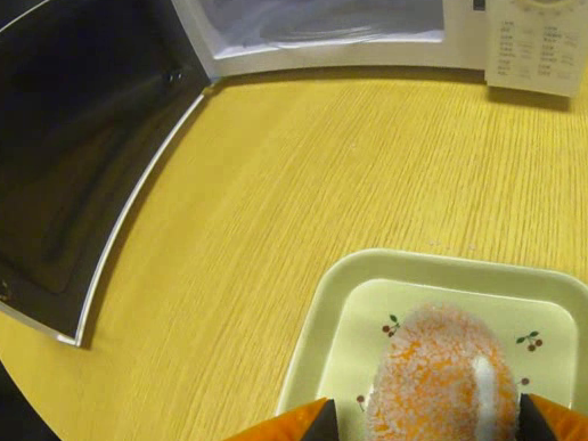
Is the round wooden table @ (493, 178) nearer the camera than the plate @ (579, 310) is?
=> No.
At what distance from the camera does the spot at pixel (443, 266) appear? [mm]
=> 176 millimeters.
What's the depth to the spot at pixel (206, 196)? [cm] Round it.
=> 30 centimeters.
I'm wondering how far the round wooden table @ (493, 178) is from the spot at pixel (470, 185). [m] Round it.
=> 0.02 meters.
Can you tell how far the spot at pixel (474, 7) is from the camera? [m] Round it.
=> 0.22 meters.
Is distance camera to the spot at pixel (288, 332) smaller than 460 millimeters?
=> Yes.
